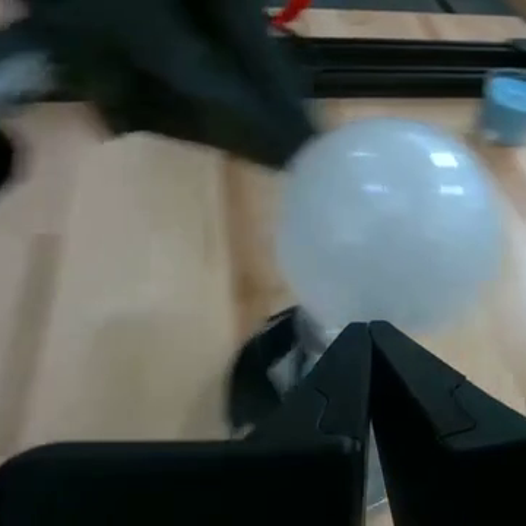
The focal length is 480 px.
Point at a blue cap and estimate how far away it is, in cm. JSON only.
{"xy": [512, 103], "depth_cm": 36.7}
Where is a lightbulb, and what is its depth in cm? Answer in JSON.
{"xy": [392, 241], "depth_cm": 12.2}
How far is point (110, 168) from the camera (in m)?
0.315
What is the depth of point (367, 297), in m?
0.129
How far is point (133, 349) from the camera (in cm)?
23.1
